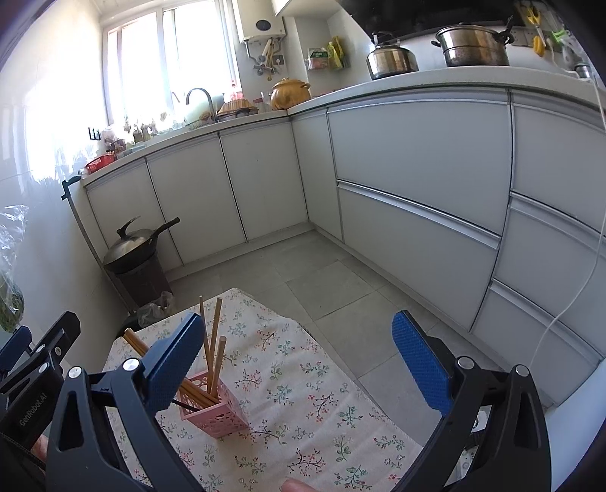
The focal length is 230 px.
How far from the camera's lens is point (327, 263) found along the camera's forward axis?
46.61 inches

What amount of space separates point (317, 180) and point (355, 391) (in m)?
1.02

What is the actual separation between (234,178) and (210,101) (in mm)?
663

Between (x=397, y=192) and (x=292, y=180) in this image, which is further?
(x=292, y=180)

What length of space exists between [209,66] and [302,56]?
751 millimetres

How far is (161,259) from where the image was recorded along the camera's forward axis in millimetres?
1169

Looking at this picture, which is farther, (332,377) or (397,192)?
(397,192)

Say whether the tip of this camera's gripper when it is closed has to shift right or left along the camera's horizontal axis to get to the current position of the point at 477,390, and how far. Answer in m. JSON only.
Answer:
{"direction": "right", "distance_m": 0.057}

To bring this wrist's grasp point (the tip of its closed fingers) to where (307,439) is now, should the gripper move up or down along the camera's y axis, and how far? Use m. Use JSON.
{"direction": "down", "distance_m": 0.261}

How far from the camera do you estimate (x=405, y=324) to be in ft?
0.32

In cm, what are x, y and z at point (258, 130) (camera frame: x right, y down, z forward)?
(-22.1, -64.1, 112.0)

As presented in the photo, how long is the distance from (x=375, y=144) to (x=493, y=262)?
0.51m

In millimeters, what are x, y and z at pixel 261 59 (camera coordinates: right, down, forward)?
(-286, -1439, 1306)

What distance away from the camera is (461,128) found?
383 mm

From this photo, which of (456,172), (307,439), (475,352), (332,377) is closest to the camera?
(307,439)

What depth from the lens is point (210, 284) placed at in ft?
3.91

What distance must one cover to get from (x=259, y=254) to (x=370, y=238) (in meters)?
0.70

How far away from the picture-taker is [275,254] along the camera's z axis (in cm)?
136.5

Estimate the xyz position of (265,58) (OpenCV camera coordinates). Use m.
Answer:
(-0.258, -1.449, 1.305)

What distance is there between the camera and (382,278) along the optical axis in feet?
3.29

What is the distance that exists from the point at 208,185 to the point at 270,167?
35.2cm

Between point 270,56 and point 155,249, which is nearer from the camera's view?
point 155,249

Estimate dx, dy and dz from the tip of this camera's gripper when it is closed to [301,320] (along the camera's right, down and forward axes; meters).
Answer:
(0.006, 0.235, 0.748)

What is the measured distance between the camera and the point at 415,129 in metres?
0.51

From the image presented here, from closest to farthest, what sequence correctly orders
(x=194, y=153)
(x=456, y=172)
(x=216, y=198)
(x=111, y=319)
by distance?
(x=456, y=172) < (x=111, y=319) < (x=194, y=153) < (x=216, y=198)

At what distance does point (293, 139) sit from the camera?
121.8cm

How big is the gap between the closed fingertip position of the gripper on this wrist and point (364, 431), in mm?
300
